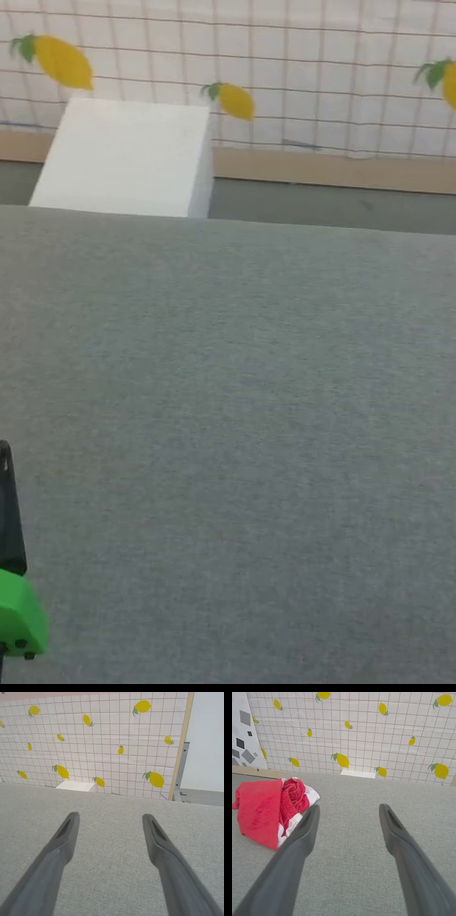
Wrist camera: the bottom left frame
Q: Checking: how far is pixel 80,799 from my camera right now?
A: Measured from the camera, pixel 80,799 is 42.5 centimetres away.
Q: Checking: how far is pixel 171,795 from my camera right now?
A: Measured from the camera, pixel 171,795 is 91.1 centimetres away.
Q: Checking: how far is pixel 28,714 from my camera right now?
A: Measured from the camera, pixel 28,714 is 86.8 centimetres away.
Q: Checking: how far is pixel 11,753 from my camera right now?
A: Measured from the camera, pixel 11,753 is 104.3 centimetres away.
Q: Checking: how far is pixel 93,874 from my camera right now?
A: Measured from the camera, pixel 93,874 is 23.4 centimetres away.
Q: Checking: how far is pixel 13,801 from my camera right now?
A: Measured from the camera, pixel 13,801 is 41.7 centimetres away.
